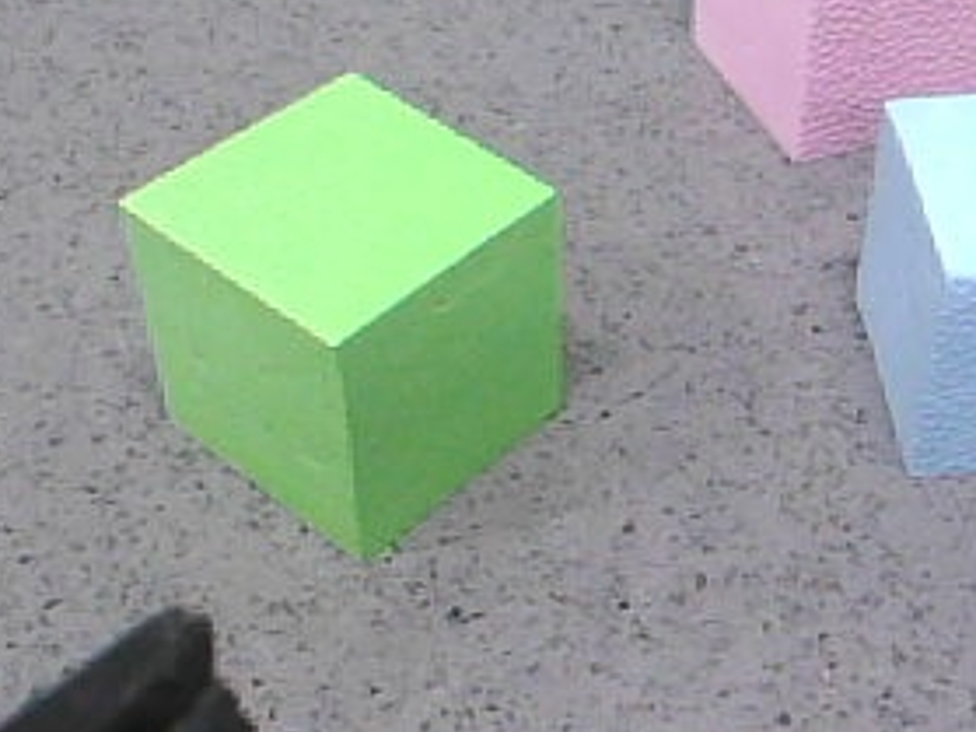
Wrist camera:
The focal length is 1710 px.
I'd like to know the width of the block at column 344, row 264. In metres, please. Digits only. 0.091
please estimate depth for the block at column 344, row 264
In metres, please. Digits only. 0.320
